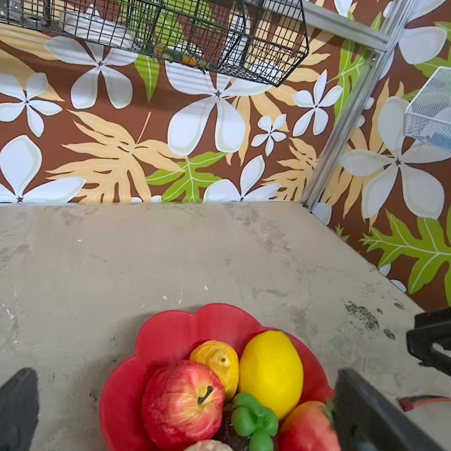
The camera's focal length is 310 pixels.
Q: If someone meant to list the streaked red apple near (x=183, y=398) and the smooth lemon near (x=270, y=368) from right to left but mistakenly went left to right, which would they name first, the streaked red apple or the smooth lemon?
A: the streaked red apple
Q: If the arm was aimed at the streaked red apple but stopped at the smooth lemon, on which side of its target did it miss, left or right?
A: right
